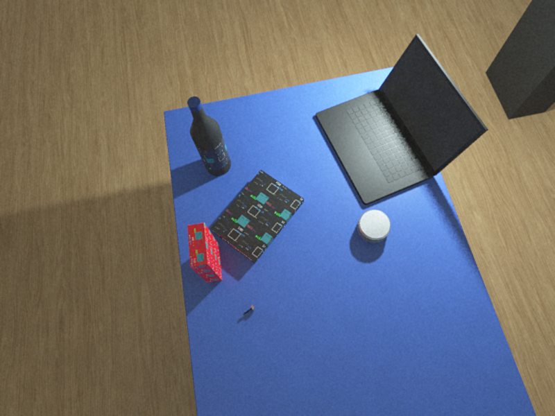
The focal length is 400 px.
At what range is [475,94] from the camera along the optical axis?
1.99 m

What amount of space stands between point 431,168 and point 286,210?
42.6cm

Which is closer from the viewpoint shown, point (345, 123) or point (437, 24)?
point (345, 123)

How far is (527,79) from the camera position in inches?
68.53

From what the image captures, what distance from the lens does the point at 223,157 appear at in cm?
109.0

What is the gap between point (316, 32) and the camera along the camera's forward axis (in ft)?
7.15

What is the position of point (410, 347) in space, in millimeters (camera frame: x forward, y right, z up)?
(967, 322, -339)

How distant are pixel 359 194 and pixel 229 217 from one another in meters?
0.36

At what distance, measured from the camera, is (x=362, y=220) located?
1055mm

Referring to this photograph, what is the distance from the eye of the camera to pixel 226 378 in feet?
3.15

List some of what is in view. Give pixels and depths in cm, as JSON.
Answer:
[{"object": "laptop", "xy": [402, 127], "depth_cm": 117.9}, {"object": "can", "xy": [374, 226], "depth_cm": 104.7}, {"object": "book", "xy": [257, 215], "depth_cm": 108.2}, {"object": "box", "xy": [204, 252], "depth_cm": 88.9}]

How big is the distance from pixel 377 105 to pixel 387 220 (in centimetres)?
37.9

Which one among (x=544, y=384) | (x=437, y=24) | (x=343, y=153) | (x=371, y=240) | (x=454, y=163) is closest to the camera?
(x=371, y=240)

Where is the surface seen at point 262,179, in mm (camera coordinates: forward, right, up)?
(1121, -42, 79)

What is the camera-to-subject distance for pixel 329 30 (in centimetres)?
218.3

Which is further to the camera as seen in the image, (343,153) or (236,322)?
(343,153)

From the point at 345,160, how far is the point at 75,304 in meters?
1.31

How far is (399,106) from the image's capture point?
1175 millimetres
